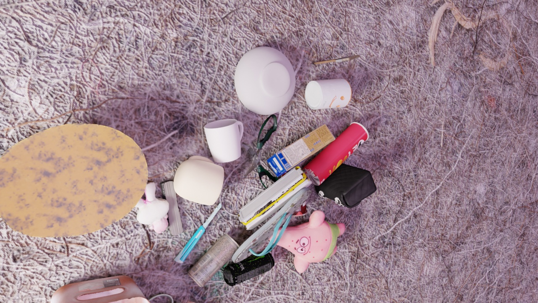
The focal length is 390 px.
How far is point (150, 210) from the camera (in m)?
0.862
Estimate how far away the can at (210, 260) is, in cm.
96.8
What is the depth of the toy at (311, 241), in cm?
109.2
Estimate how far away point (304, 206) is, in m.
1.030
